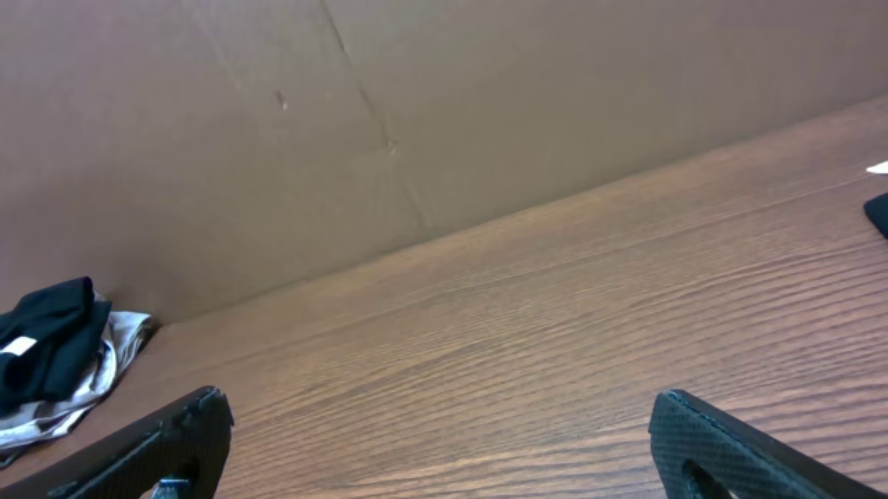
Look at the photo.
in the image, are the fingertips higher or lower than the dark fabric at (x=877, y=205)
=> lower
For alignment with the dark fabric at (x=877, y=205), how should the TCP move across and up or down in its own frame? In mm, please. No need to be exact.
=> right 348 mm, down 46 mm
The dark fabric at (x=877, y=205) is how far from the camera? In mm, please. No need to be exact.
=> 357 mm
